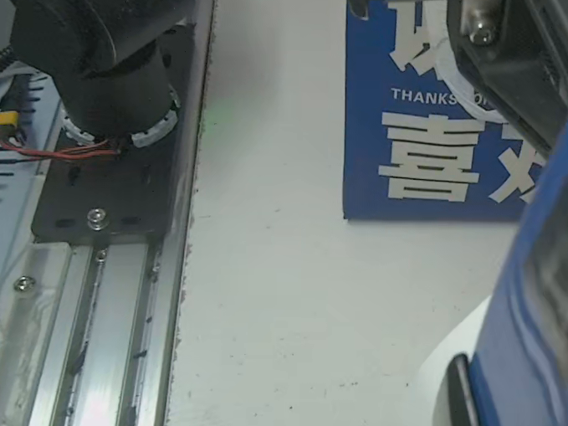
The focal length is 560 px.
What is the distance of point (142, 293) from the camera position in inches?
15.91

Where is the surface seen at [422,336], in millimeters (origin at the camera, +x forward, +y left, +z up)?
(376, -93, -78)

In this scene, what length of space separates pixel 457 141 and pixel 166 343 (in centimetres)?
21.0

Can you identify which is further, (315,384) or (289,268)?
(289,268)

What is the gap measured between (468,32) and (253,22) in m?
0.441

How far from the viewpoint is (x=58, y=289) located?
1.350 feet

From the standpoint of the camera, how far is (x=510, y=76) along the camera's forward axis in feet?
0.427

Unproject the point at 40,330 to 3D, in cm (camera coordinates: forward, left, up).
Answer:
(40.0, 12.8, -6.1)

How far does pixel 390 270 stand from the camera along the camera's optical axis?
0.405m

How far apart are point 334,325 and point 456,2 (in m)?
0.276

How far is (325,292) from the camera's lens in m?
0.397

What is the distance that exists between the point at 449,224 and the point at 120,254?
221mm

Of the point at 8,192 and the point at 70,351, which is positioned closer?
the point at 70,351

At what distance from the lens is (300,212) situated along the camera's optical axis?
1.429 ft

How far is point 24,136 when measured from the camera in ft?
1.555

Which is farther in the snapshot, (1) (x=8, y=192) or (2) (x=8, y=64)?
(2) (x=8, y=64)

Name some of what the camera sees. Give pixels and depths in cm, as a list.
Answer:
- blue bag (423, 174): 38.6 cm

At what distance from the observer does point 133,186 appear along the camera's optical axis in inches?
17.43
